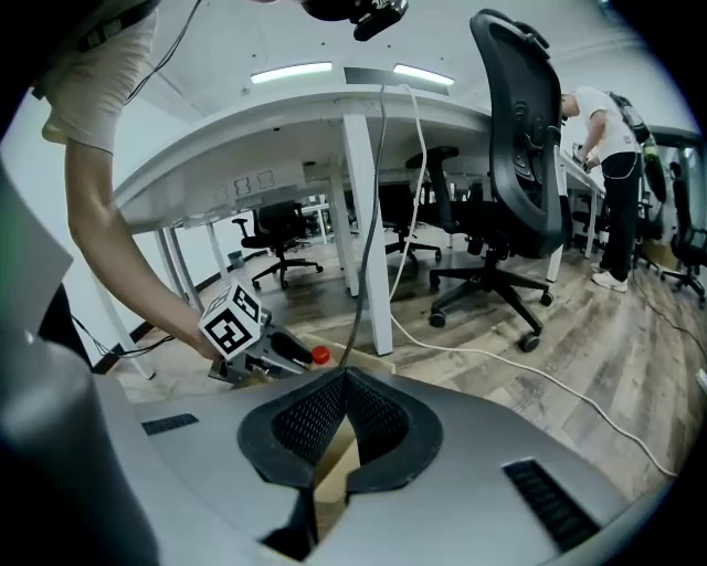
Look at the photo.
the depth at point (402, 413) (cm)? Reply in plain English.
It's about 5.6 cm away.
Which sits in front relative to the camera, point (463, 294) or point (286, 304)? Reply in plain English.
Point (463, 294) is nearer.
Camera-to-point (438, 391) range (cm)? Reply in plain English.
About 6.7 cm.
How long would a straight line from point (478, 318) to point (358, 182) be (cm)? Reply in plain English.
67.8 cm
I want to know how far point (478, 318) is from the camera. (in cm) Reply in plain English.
Estimated at 58.8 cm.
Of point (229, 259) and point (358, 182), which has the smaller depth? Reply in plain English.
Point (358, 182) is nearer.
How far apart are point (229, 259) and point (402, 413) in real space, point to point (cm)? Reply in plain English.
About 337.1 cm apart.
